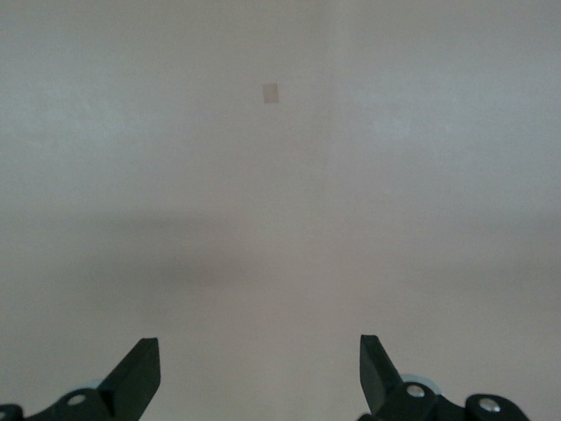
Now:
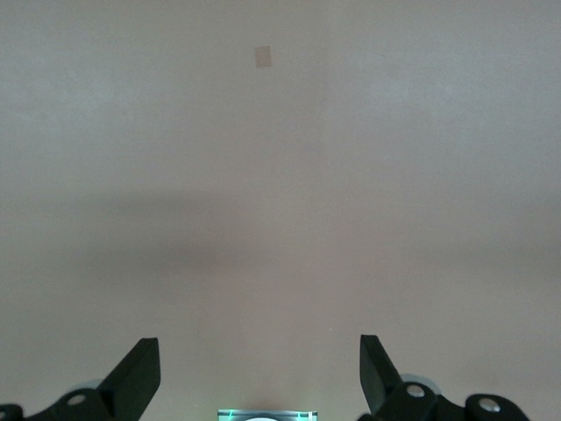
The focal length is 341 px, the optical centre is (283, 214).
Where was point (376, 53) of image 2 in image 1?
[379, 93]
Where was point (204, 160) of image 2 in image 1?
[210, 191]
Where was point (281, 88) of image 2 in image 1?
[288, 123]
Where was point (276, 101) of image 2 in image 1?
[282, 135]
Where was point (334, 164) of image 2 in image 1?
[337, 197]
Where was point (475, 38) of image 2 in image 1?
[473, 81]
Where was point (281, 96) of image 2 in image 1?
[287, 131]
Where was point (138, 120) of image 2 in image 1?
[148, 150]
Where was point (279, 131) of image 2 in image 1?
[284, 163]
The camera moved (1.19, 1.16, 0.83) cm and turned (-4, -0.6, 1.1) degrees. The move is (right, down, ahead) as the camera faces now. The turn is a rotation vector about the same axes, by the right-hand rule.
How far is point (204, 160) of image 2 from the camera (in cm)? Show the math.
Same point in image 1: (210, 191)
Lens distortion: small
Corrected for the turn = (210, 191) rotated by (4, 0.6, -1.1) degrees = (213, 168)
Shift in x = 213 − 204 = 9 px, too small to triangulate
Depth by eye ≈ 54.9 cm
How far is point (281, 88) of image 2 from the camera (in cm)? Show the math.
Same point in image 1: (288, 123)
Lens distortion: small
Corrected for the turn = (288, 123) rotated by (4, 0.6, -1.1) degrees = (290, 97)
Shift in x = 290 − 281 = 9 px, too small to triangulate
Depth by eye ≈ 52.0 cm
